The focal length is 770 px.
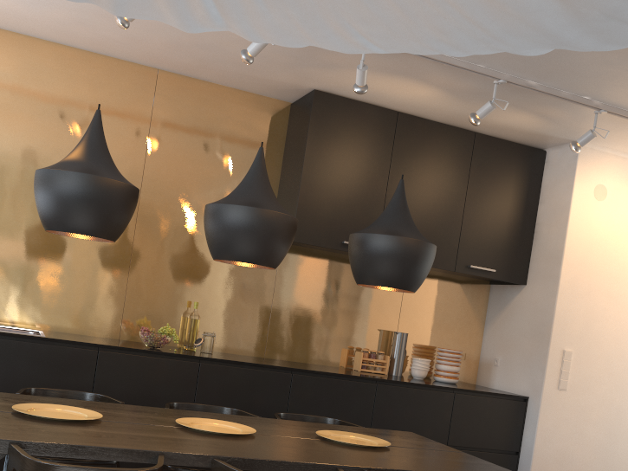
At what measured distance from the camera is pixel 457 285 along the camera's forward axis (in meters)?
6.28

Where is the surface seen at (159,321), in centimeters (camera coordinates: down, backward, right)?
(61, -538, -109)

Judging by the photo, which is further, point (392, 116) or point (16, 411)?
point (392, 116)

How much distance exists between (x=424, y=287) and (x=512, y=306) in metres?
0.70

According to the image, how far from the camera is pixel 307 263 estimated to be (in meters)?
5.81

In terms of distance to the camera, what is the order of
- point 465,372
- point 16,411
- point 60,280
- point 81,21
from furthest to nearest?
point 465,372, point 60,280, point 81,21, point 16,411

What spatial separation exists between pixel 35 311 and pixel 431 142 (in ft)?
9.94

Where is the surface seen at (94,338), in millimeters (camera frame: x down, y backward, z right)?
(681, -5041, -1462)

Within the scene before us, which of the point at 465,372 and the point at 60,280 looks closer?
the point at 60,280

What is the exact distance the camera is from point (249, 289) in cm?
563

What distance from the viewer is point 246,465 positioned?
8.92 feet

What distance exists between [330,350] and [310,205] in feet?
3.96

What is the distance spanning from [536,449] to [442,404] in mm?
808

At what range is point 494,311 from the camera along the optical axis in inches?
247

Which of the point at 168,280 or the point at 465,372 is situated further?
the point at 465,372

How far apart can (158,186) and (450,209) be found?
6.97 feet

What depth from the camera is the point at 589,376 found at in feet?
18.7

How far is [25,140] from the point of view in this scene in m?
5.12

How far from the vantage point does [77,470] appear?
223cm

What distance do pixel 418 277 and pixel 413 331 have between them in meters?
2.70

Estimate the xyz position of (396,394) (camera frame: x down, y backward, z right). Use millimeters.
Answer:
(1103, -5253, 574)

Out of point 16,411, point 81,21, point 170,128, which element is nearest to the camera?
point 16,411

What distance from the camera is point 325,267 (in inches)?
231
